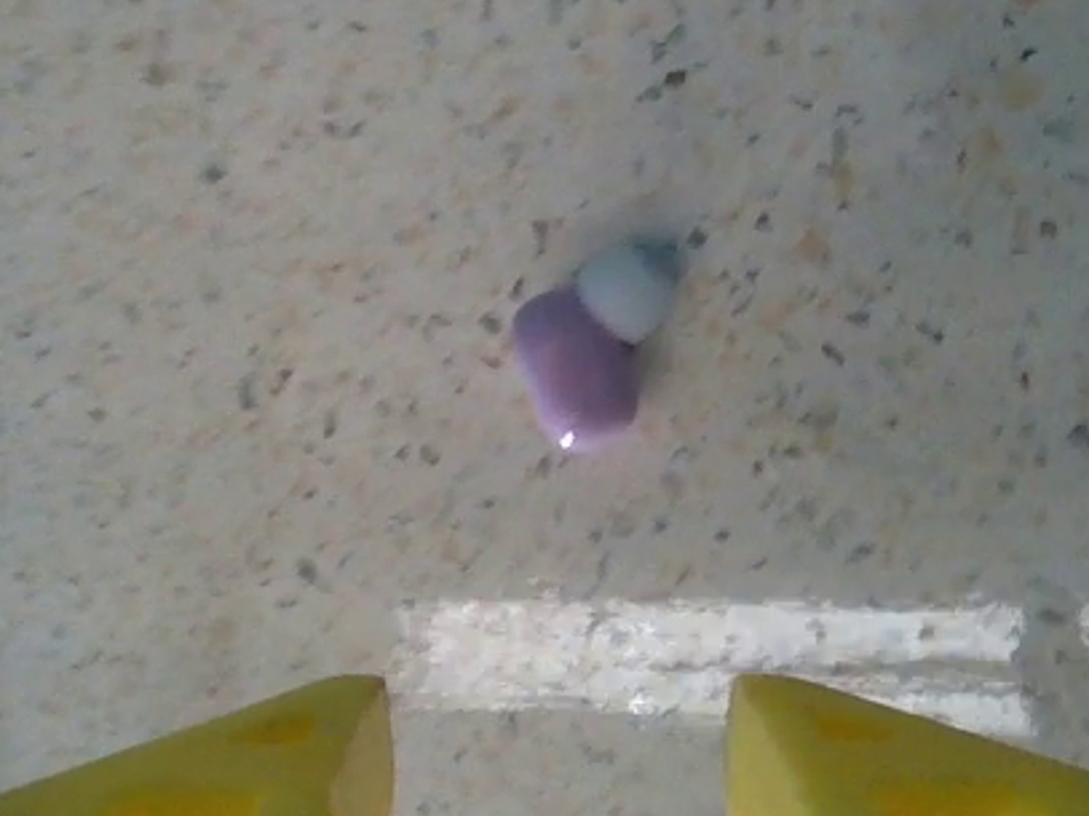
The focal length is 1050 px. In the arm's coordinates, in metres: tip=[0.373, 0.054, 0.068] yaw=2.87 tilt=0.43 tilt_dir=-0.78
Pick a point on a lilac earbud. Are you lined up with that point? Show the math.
Lilac earbud: pixel (576, 330)
Going straight down, the gripper lands at: (709, 492)
Error right in the image ≈ -0.015 m
Error up in the image ≈ 0.024 m
Image right, in the arm's axes = (cos(yaw), sin(yaw)) = (cos(2.87), sin(2.87)) = (-0.963, 0.268)
Image up, in the arm's axes = (-sin(yaw), cos(yaw)) = (-0.268, -0.963)
Move = error right · image right + error up · image up = -0.015 · (-0.963, 0.268) + 0.024 · (-0.268, -0.963) = (0.008, -0.027) m
New position = tip + move = (0.373, 0.054) + (0.008, -0.027) = (0.381, 0.027) m
Length of the move = √(0.008² + (-0.027)²) = 0.028 m
Lined up (within 0.02 m)? 0.028 ≥ 0.02, so no
